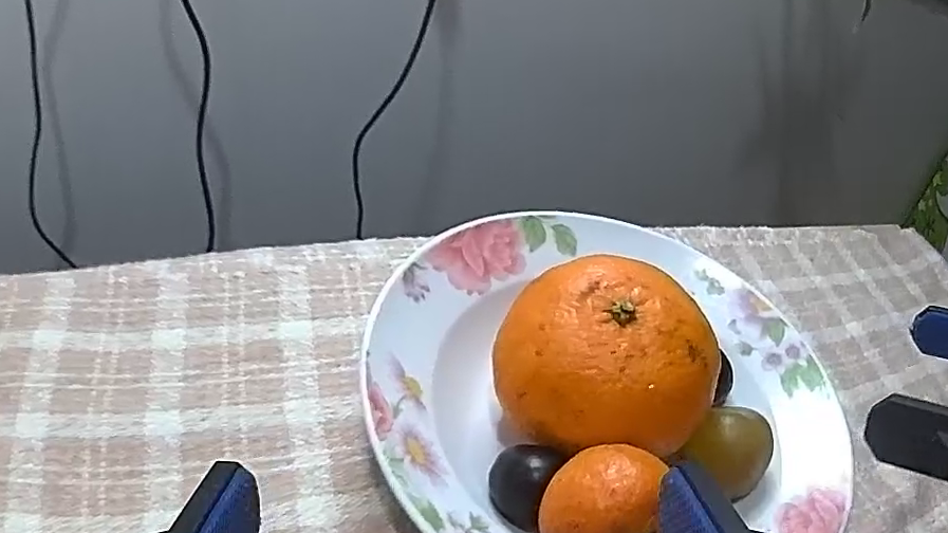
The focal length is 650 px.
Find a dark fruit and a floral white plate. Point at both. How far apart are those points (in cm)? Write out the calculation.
Dark fruit: pixel (521, 475), depth ≈ 18.3 cm
Floral white plate: pixel (432, 414), depth ≈ 20.1 cm
Difference in the image plane ≈ 3.0 cm
Depth difference = 20.1 - 18.3 = 1.8 cm
Distance = √(difference in the image plane² + depth difference²) = √(3.0² + 1.8²) = 3.5 cm
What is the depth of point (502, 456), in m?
0.191
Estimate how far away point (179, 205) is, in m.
0.435
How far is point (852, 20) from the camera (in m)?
0.484
